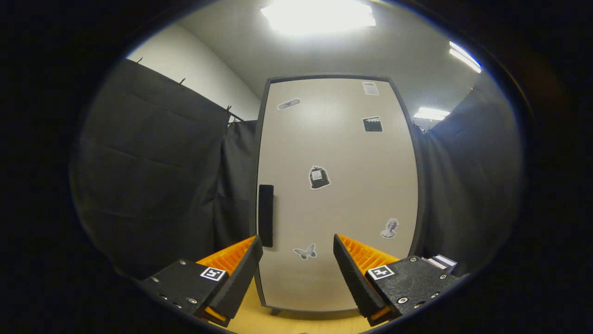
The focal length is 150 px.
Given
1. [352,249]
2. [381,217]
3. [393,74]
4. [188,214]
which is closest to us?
[352,249]

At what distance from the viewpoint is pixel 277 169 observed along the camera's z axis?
1.030ft

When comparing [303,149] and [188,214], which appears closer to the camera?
[303,149]

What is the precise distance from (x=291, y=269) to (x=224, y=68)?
2815 millimetres

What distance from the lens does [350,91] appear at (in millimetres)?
311

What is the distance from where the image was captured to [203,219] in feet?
2.76

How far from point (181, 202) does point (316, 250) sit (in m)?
0.95

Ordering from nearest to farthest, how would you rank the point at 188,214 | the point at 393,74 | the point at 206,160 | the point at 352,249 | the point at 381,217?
1. the point at 352,249
2. the point at 381,217
3. the point at 188,214
4. the point at 206,160
5. the point at 393,74

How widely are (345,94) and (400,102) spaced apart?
14.9cm

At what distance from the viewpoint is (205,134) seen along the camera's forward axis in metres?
1.00

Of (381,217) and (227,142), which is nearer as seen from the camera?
(381,217)

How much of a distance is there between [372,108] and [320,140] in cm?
16.3

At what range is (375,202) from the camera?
25.3 cm

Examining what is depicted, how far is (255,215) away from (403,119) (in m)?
0.42

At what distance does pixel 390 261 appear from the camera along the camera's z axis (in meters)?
0.07

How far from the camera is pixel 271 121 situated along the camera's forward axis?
0.34 meters

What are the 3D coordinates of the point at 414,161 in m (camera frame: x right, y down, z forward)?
(0.252, -0.022, 0.242)

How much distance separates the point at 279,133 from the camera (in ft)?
1.09

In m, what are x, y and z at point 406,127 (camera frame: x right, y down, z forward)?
(0.255, -0.112, 0.258)

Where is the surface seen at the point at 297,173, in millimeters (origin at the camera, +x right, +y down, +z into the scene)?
(0, 7, 302)

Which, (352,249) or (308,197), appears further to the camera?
(308,197)

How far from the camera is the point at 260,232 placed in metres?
0.27

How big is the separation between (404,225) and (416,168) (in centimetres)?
13.8
